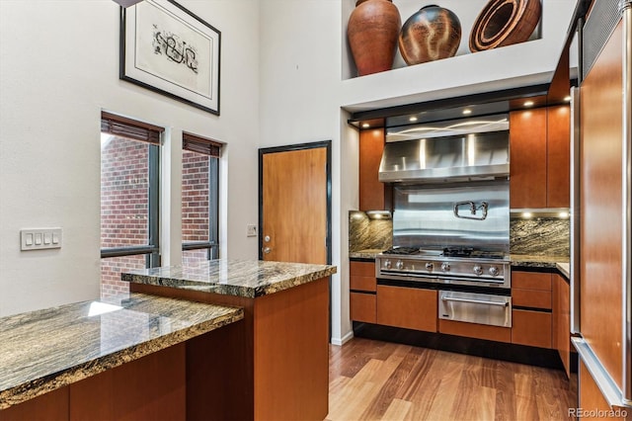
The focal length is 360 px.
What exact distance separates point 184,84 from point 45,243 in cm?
166

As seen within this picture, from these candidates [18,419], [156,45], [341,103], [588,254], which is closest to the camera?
[18,419]

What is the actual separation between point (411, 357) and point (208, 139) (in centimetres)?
272

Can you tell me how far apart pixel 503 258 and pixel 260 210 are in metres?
2.47

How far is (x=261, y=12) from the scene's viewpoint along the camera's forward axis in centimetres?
409

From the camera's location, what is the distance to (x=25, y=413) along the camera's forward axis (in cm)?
107

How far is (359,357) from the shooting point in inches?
127

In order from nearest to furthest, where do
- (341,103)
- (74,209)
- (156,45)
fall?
(74,209) → (156,45) → (341,103)

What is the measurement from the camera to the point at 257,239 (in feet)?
13.3

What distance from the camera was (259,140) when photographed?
4.07 meters

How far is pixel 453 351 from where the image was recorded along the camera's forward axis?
334cm

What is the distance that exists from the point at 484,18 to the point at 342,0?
1.36 m

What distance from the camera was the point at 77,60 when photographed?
2.35 metres

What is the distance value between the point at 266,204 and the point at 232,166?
573 mm

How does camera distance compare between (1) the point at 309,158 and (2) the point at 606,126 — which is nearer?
(2) the point at 606,126

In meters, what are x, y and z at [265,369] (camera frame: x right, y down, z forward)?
(-0.21, 0.66, 1.50)

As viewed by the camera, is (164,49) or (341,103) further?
(341,103)

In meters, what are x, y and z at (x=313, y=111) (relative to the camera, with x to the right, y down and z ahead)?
(-0.03, -1.03, 3.75)

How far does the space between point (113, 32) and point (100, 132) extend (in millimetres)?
727

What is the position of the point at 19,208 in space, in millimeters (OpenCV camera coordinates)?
(-1685, -14, 2057)

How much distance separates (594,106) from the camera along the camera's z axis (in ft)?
4.27

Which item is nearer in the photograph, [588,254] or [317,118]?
[588,254]

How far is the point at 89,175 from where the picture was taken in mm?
2412
